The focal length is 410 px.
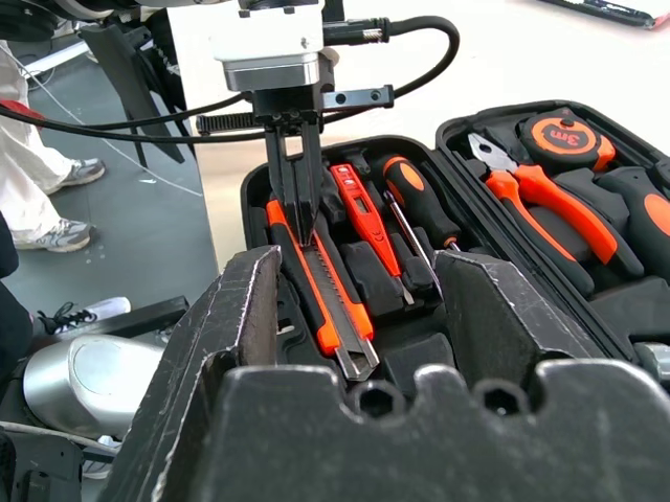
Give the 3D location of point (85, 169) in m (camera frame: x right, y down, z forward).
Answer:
(-0.900, -0.283, 1.517)

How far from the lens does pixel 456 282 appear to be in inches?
3.76

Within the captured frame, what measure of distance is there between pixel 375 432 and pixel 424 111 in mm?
379

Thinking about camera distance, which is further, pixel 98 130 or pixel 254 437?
pixel 98 130

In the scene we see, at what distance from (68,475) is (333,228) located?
26.3 centimetres

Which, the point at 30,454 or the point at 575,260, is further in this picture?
the point at 30,454

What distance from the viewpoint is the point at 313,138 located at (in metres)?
0.24

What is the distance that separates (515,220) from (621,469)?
0.23 m

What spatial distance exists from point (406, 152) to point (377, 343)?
15.6cm

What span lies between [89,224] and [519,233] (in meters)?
1.47

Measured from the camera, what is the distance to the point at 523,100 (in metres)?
0.40

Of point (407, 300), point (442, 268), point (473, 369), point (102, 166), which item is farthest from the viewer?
point (102, 166)

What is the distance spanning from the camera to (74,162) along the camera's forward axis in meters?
1.50

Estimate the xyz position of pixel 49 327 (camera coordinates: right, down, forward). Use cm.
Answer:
(-69.7, 20.1, 102.2)

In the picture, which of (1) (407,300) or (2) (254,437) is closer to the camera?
(2) (254,437)

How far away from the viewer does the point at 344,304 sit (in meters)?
0.23

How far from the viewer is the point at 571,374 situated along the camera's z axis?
0.06m

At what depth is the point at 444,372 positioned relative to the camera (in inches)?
2.55

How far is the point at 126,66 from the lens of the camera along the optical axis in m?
0.95

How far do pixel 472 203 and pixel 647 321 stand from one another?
112 millimetres

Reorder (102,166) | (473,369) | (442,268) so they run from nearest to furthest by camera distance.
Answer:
(473,369)
(442,268)
(102,166)

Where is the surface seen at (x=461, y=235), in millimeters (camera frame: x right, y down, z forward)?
(81, -7, 259)

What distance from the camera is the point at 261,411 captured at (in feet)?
0.20
